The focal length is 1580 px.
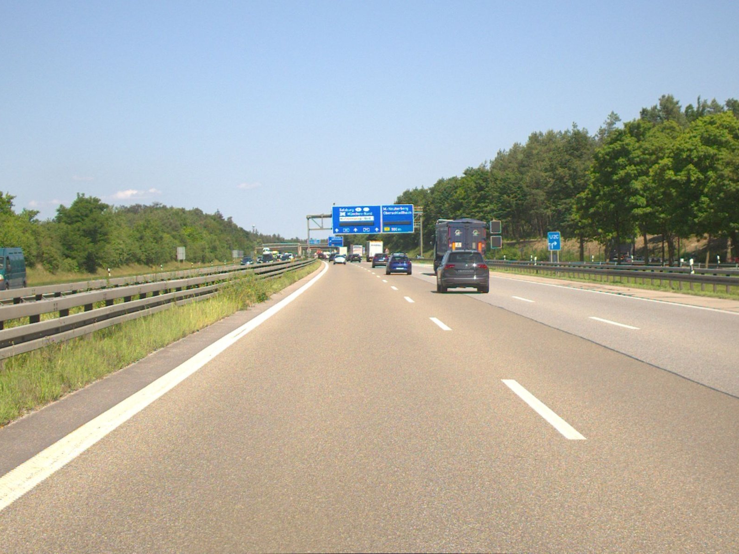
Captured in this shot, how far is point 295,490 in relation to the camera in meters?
9.93

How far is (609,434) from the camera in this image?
1296cm

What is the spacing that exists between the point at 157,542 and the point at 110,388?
357 inches

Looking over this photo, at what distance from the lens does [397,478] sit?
1045cm

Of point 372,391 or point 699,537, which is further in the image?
point 372,391

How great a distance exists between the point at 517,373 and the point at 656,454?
7564 mm

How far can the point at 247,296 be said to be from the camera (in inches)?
1598

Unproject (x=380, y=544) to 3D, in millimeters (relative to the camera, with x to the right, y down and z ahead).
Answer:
(58, 1369, 8146)

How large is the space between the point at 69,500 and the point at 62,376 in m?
6.67

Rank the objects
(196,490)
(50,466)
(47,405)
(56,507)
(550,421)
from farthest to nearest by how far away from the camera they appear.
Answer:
(47,405)
(550,421)
(50,466)
(196,490)
(56,507)

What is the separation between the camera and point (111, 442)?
1235cm

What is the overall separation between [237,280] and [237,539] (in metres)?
33.5

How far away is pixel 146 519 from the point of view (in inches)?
349

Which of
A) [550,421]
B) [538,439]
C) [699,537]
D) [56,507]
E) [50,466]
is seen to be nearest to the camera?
[699,537]

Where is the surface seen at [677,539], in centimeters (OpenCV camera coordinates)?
(161, 136, 825)

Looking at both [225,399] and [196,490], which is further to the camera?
[225,399]

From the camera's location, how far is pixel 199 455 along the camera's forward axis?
38.1 ft

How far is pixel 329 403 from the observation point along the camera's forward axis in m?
15.5

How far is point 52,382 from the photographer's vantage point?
16.0 meters

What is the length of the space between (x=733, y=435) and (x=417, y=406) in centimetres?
352

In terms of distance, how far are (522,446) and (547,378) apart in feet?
20.7

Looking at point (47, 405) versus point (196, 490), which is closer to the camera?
point (196, 490)

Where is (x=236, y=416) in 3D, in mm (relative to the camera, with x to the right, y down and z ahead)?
(-1199, 1250, 14284)
